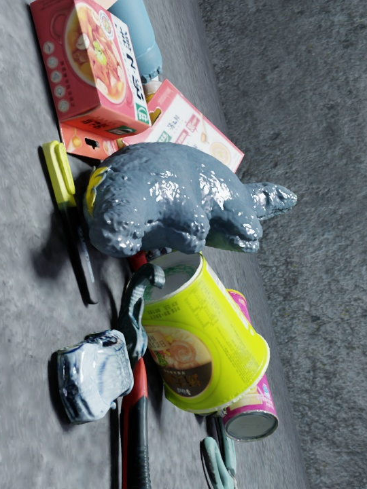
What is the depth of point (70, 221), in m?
0.451
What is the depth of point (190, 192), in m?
0.511
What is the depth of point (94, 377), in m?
0.399
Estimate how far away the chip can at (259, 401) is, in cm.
84.8
